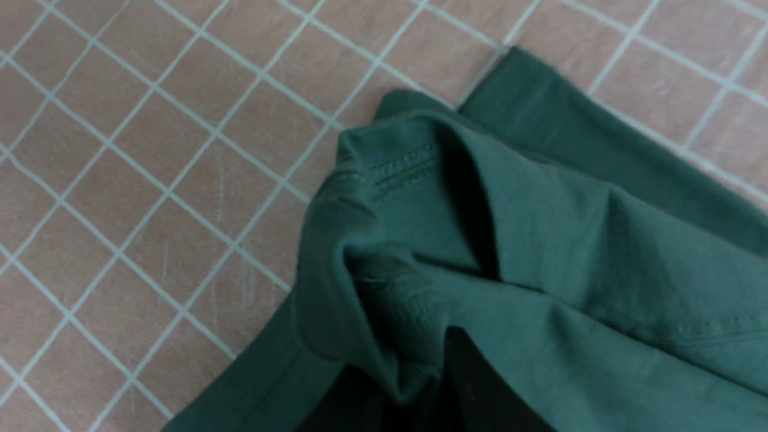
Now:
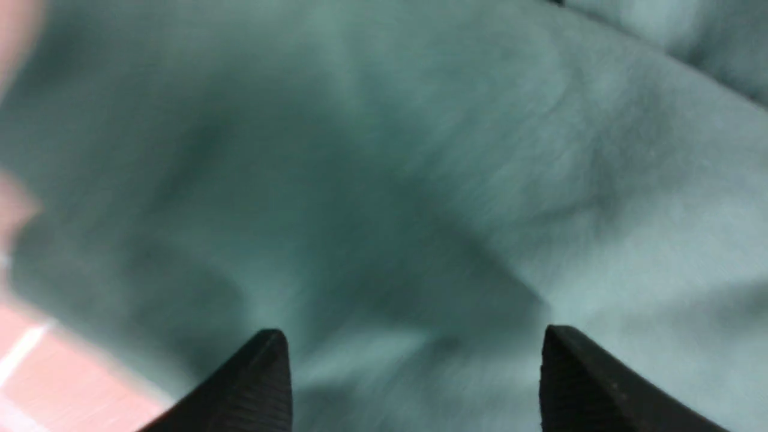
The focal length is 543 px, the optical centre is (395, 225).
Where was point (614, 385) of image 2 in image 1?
on the gripper
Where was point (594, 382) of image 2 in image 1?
on the gripper
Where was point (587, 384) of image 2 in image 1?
on the gripper
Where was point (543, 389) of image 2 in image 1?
on the gripper
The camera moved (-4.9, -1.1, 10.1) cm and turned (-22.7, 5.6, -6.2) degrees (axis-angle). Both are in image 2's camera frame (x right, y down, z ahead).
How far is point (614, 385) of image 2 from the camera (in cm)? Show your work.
Same point in image 1: it moves with the camera, so can't triangulate
Estimated depth ≈ 8.8 cm
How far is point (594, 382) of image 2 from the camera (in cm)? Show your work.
Same point in image 1: it moves with the camera, so can't triangulate
Estimated depth ≈ 8.9 cm
